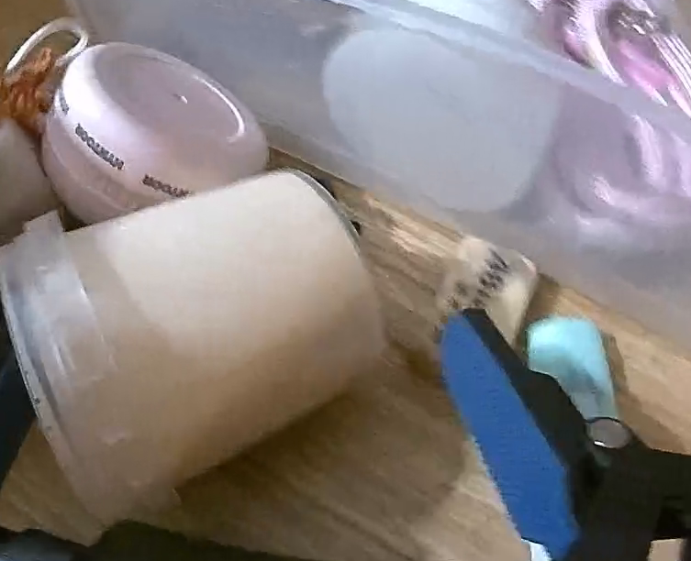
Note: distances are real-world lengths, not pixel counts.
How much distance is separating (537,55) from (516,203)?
0.047 metres

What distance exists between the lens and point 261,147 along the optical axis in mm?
148

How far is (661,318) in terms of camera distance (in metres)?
0.146

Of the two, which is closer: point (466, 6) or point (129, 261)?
point (129, 261)

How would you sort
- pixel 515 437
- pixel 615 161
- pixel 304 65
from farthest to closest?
pixel 304 65 > pixel 615 161 > pixel 515 437

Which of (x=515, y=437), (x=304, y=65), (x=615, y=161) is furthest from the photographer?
(x=304, y=65)

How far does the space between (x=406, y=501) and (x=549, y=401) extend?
0.197 ft

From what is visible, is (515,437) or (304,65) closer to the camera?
(515,437)

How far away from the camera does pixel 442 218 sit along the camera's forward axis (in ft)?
0.549

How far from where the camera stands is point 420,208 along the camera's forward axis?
0.170m

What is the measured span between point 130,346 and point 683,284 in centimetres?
13.1

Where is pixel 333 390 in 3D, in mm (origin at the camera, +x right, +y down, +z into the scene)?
(-2, 23, 117)

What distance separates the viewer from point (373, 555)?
127 millimetres

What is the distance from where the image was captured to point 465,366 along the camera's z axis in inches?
4.28

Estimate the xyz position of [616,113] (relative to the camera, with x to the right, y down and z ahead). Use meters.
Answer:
(0.055, -0.030, 0.100)

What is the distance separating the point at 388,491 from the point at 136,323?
7.9 cm

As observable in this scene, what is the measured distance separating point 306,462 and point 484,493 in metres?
0.046

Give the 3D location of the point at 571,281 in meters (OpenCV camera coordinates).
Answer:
(0.066, 0.003, 0.156)

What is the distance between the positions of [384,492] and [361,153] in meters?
0.094

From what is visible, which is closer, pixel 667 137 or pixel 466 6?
pixel 667 137

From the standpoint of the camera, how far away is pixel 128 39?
6.80 inches

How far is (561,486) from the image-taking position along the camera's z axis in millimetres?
73

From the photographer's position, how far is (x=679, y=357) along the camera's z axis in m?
0.149
